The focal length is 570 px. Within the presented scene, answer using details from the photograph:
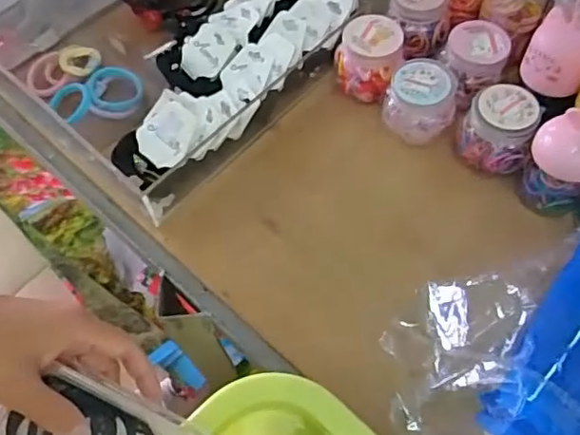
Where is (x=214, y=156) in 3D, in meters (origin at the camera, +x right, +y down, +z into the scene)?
(-0.067, -0.054, 0.502)

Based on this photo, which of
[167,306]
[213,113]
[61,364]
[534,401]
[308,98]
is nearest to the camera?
[534,401]

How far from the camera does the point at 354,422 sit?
36.6cm

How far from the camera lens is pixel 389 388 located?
423 millimetres

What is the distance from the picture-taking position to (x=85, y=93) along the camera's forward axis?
53.6cm

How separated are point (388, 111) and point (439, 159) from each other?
62mm

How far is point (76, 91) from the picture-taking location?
0.544 meters

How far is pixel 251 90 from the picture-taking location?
504 mm

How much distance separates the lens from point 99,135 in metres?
0.531

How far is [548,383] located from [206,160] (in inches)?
12.55

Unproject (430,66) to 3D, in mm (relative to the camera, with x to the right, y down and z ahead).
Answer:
(118, -127, 477)

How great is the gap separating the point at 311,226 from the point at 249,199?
0.192 feet

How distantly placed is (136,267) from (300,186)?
607 millimetres

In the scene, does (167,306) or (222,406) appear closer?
(222,406)

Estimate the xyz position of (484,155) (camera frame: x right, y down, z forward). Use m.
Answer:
(0.164, -0.052, 0.478)

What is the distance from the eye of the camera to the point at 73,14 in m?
0.585

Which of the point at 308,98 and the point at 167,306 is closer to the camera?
the point at 167,306

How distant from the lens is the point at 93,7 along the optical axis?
0.609m

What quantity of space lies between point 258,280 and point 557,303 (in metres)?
0.220

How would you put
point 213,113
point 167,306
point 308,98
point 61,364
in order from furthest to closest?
point 308,98 > point 213,113 > point 167,306 > point 61,364

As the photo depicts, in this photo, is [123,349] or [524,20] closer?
[123,349]

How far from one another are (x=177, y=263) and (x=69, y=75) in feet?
0.731

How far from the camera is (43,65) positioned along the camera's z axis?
0.563 m
